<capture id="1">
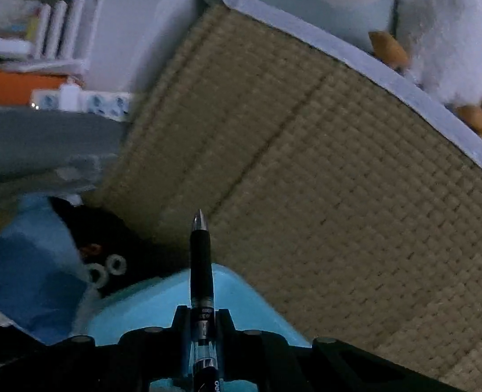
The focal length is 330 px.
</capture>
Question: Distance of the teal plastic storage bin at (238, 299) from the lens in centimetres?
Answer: 31.5 cm.

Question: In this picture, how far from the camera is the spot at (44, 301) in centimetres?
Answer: 27.5 cm.

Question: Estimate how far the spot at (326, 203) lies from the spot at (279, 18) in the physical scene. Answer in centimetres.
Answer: 22.9 cm.

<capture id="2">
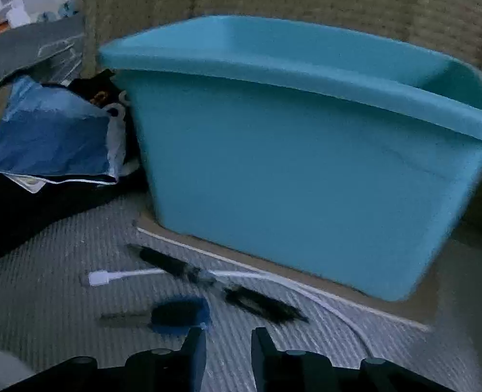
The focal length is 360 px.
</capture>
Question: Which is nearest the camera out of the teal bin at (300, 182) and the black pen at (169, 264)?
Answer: The teal bin.

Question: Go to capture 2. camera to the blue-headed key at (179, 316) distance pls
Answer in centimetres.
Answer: 21.3 cm.

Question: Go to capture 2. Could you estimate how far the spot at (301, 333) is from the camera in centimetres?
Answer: 21.4 cm.

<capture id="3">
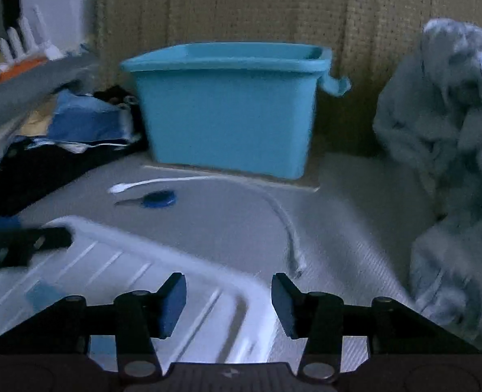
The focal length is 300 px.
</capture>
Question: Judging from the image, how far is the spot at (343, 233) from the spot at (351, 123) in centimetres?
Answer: 26.4 cm.

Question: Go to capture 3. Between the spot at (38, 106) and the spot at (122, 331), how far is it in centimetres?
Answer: 49.5 cm.

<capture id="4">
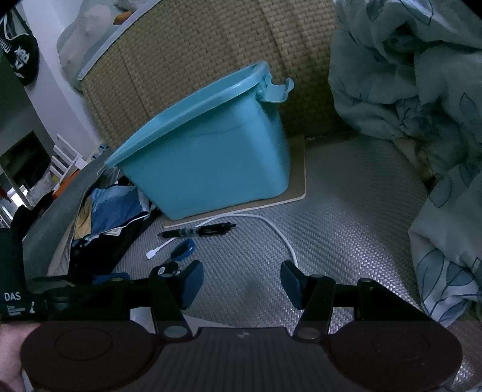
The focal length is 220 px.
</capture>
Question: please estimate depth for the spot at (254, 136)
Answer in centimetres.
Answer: 23.1 cm.

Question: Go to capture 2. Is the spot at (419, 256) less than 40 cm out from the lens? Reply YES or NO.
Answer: YES.

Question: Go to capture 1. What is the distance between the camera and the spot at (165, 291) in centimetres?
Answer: 23.7 cm.

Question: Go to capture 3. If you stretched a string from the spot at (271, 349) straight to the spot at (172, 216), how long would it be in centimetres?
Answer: 18.3 cm.

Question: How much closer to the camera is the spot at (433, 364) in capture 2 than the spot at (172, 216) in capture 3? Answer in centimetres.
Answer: 12.5 cm.

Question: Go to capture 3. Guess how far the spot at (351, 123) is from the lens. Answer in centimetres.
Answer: 47.8 cm.

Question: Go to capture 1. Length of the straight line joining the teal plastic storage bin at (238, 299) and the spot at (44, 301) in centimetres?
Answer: 19.7 cm.

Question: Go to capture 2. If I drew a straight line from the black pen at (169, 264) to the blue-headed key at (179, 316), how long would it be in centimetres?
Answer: 5.1 cm.

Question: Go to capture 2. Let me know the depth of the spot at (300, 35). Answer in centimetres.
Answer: 30.9 cm.

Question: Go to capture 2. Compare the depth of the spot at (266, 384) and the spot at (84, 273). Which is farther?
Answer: The spot at (84, 273).

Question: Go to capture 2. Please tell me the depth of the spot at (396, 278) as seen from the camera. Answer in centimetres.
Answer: 22.0 cm.

